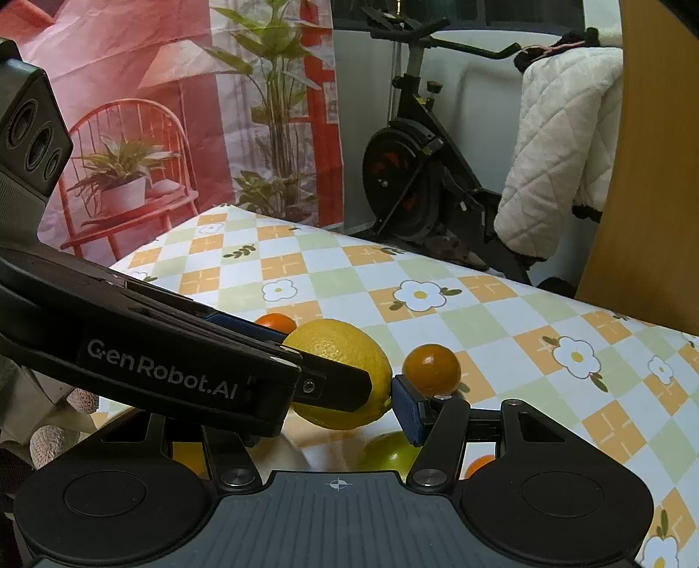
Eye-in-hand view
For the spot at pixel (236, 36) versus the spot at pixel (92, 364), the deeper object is the spot at pixel (236, 36).
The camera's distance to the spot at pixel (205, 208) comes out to 922 millimeters.
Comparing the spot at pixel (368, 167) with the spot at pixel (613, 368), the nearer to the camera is the spot at pixel (613, 368).
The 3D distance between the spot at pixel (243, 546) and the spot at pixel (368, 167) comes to 1438 millimeters.
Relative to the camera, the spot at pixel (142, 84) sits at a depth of 610 millimeters.
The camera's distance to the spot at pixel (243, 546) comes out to 39 millimeters.
